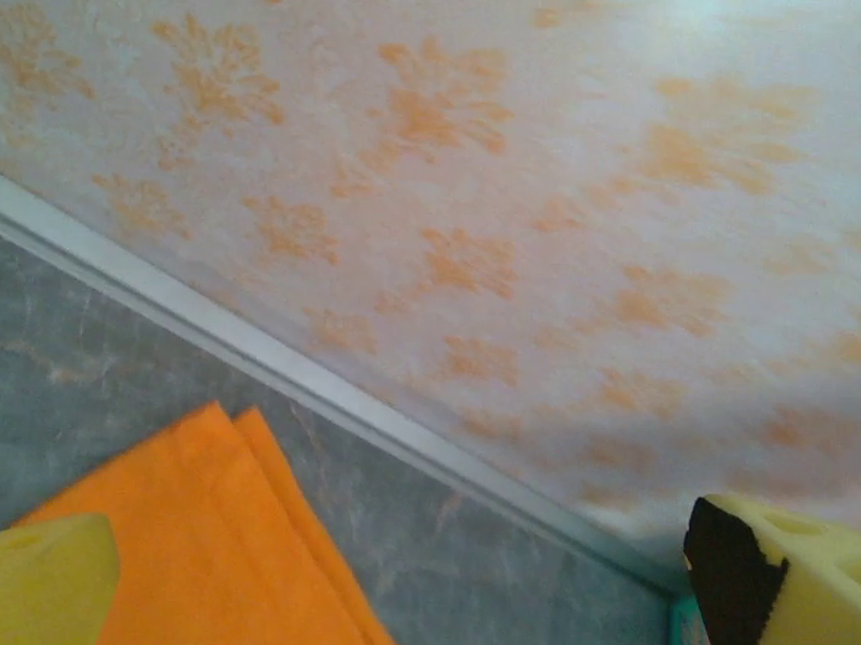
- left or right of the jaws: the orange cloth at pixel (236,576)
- Left
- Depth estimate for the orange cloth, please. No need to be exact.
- Around 32 centimetres
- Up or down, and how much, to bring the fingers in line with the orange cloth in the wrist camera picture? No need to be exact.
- Down: 20 centimetres
